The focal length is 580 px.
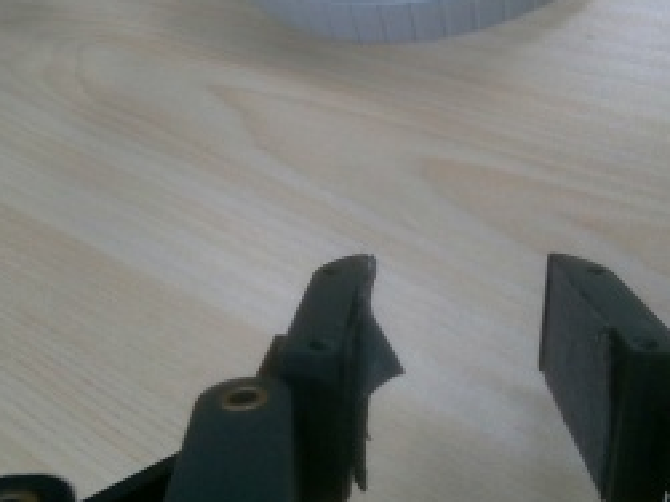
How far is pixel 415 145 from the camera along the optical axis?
17.4 cm

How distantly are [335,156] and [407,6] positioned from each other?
56 millimetres

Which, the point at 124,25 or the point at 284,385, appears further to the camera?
the point at 124,25

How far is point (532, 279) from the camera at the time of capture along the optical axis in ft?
0.466

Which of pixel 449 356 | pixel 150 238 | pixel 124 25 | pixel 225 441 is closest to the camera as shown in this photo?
pixel 225 441

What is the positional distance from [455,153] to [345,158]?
0.110ft

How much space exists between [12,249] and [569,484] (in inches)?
7.04

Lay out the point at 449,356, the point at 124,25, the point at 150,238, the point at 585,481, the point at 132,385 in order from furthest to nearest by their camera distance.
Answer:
1. the point at 124,25
2. the point at 150,238
3. the point at 132,385
4. the point at 449,356
5. the point at 585,481

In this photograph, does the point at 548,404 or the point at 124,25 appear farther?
the point at 124,25

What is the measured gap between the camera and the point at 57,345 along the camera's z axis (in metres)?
0.173

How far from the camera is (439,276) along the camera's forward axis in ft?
0.492

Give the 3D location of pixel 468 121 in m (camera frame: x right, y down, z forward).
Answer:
(0.041, -0.039, 0.173)

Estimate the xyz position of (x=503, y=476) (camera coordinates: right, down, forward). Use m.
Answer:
(0.037, 0.049, 0.121)

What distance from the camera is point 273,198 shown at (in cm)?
17.8

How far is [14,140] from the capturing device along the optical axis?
0.742 feet

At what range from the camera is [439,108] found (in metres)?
0.179

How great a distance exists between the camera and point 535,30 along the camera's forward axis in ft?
0.605

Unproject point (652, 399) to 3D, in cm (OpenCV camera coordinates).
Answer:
(4.0, 1.9, 6.8)

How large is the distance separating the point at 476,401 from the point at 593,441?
0.055 meters

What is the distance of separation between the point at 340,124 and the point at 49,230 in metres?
0.099

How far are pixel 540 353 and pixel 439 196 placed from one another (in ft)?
0.180

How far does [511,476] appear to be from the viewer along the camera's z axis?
121mm

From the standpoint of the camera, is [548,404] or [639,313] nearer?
[639,313]
